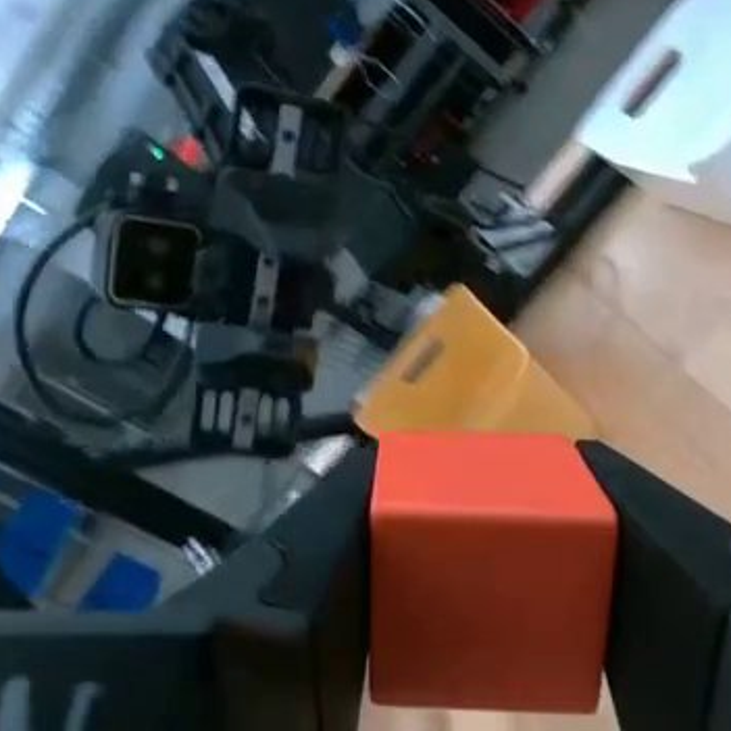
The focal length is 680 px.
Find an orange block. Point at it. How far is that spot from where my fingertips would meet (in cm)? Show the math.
Where the fingertips would meet: pixel (462, 476), depth ~ 10.9 cm
Orange block: pixel (484, 569), depth ~ 7.9 cm
Ahead = object depth - fingertip depth = 7.9 - 10.9 = -3.0 cm
Right of the fingertips ~ 0.0 cm
Down from the fingertips ~ 0.6 cm
Distance = sqrt(ahead**2 + right**2 + down**2) = sqrt((-3.0)**2 + 0.0**2 + 0.6**2) = 3.1 cm
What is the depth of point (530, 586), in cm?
7.9
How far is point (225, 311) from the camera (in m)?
0.337
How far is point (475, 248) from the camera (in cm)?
58.6
